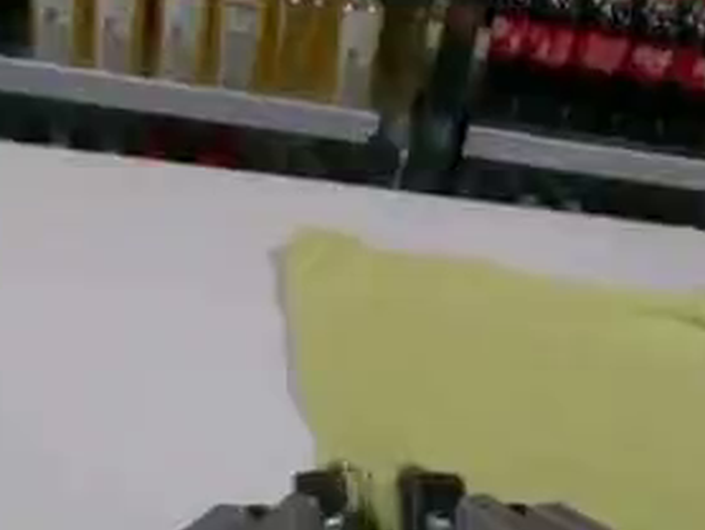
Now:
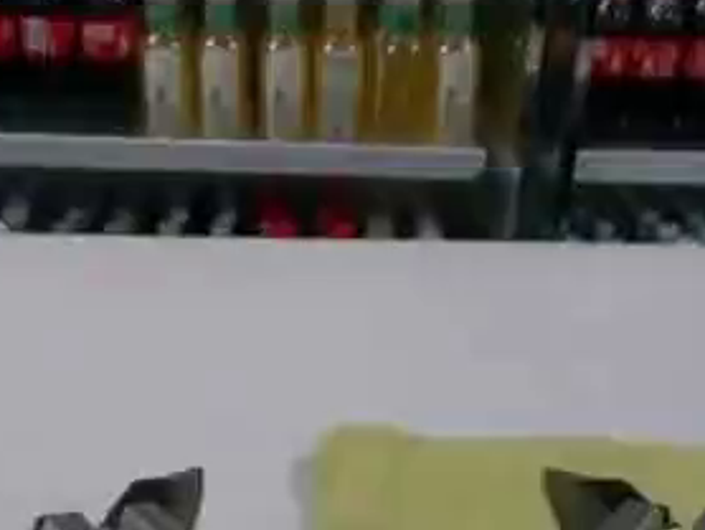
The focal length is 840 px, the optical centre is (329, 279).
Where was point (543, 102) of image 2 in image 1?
[441, 76]
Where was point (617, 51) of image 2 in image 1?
[516, 33]
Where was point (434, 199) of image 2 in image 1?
[326, 159]
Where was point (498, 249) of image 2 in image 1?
[394, 197]
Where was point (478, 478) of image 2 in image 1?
[354, 403]
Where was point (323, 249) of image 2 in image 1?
[211, 179]
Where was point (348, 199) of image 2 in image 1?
[240, 149]
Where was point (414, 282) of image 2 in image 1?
[302, 219]
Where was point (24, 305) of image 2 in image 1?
out of view
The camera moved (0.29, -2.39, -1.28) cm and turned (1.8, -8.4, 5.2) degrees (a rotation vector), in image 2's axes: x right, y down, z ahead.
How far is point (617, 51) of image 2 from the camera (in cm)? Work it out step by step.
In image 1: (516, 33)
Lens distortion: small
With the camera's turn undone = (516, 33) rotated by (-1.8, 8.4, -5.2) degrees = (625, 29)
Disparity in y = 29 - 51 = -22 px
Pixels from centre = 29 - 279 = -250 px
Depth = (focal length * move down - pixels from centre * move ahead) / disparity = (840 * (-2.39) - (-250) * (-1.28)) / (-22) = (-2007.6 - 320) / (-22) = -2327.6 / (-22) = 105.8 cm
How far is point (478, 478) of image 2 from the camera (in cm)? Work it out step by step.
In image 1: (354, 403)
Lens distortion: small
With the camera's turn undone = (354, 403) rotated by (-1.8, 8.4, -5.2) degrees = (492, 424)
Disparity in y = 424 - 478 = -54 px
Pixels from centre = 424 - 279 = 145 px
Depth = (focal length * move down - pixels from centre * move ahead) / disparity = (840 * (-2.39) - 145 * (-1.28)) / (-54) = (-2007.6 - (-185.6)) / (-54) = -1822 / (-54) = 33.7 cm
